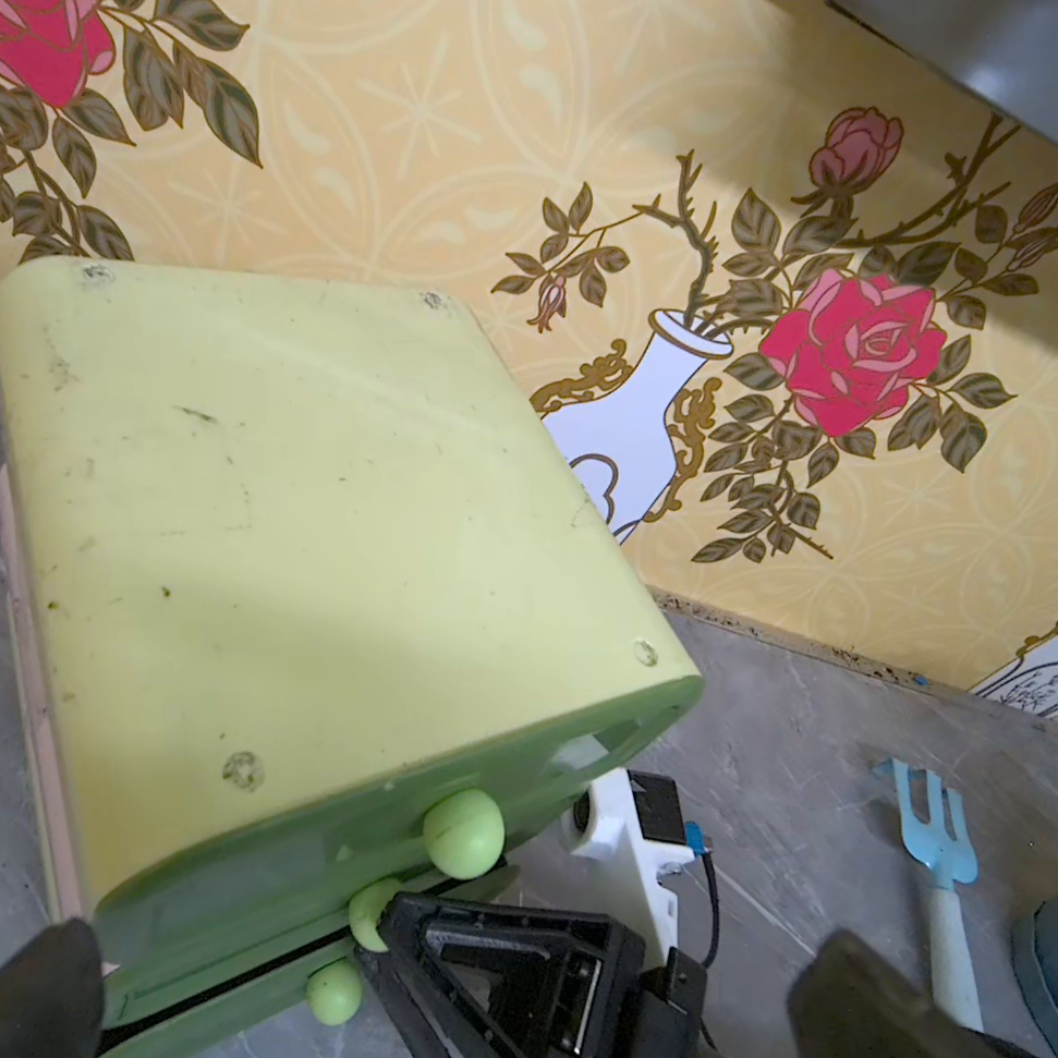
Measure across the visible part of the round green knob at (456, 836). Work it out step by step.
Physical size ≈ 2.3 cm
Opposite edges: (426, 844), (503, 825)
Apparent size = sqrt((503 - 426)^2 + (844 - 825)^2) = 79 px
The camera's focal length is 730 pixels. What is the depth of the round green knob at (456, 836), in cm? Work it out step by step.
Distance from the camera = focal length * physical size / apparent size = 730 * 2.3 / 79 = 21.3 cm
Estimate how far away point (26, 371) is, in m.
0.214
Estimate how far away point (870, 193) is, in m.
0.431
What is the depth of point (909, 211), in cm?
43.7
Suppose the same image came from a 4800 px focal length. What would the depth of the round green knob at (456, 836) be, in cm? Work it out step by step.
Distance from the camera = focal length * physical size / apparent size = 4800 * 2.3 / 79 = 139.7 cm
